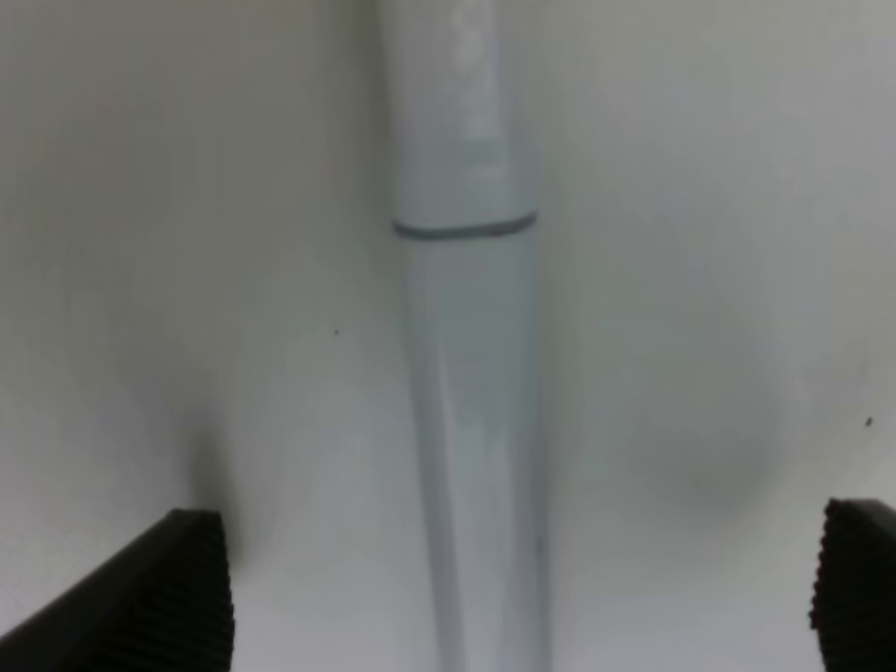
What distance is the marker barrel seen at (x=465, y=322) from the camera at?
10.7 cm
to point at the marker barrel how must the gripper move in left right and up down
0.7 cm left, then 3.3 cm up
